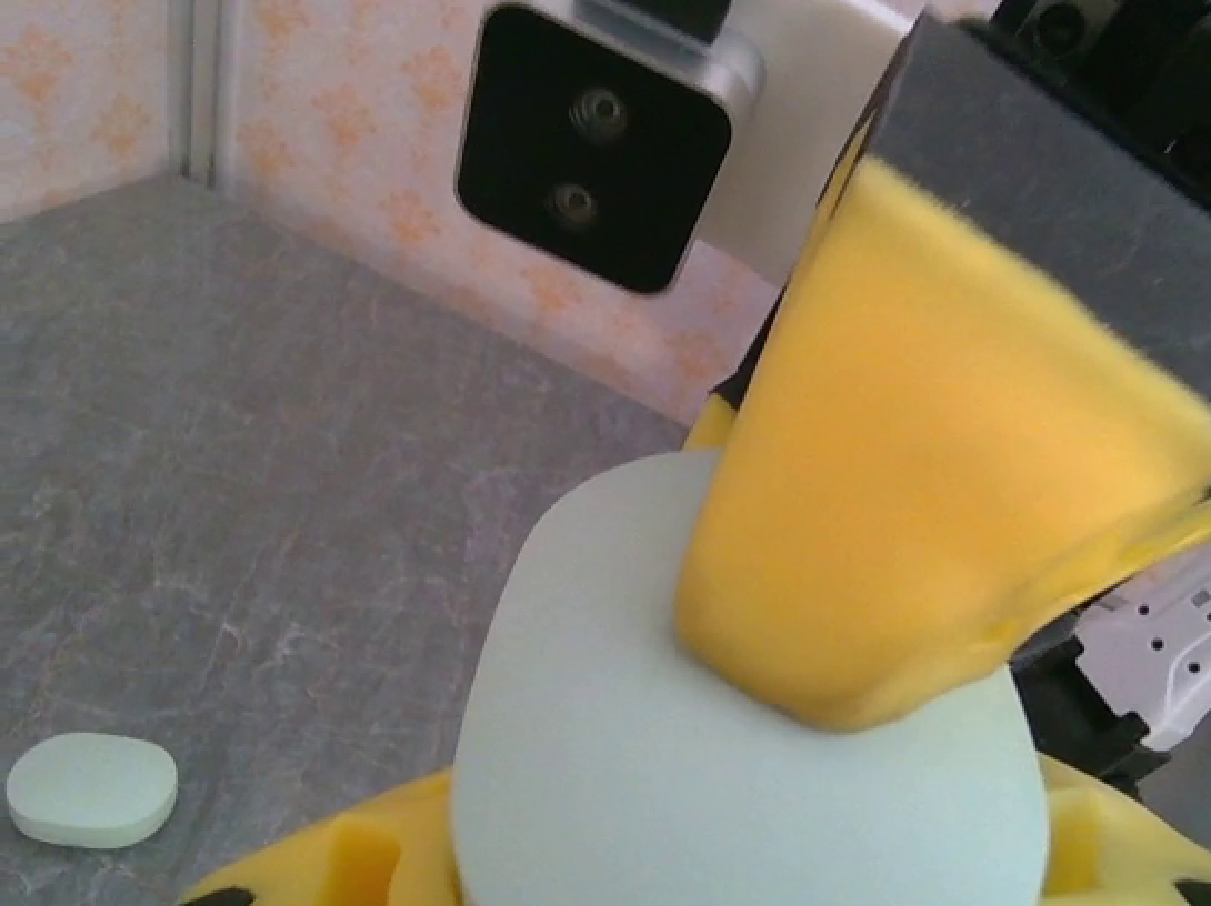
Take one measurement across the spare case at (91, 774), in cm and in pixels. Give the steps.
Real size ≈ 4.6 cm
Edge pixels: (91, 733), (91, 849)
Apparent size = 849 − 733 = 116 px
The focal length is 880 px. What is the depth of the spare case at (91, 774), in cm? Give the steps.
Distance from the camera = focal length × real size / apparent size = 880 × 4.6 / 116 = 34.9 cm
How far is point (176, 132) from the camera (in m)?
0.749
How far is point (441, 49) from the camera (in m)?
0.690
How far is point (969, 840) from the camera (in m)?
0.059
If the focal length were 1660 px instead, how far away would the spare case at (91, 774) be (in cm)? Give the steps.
Distance from the camera = focal length × real size / apparent size = 1660 × 4.6 / 116 = 65.8 cm
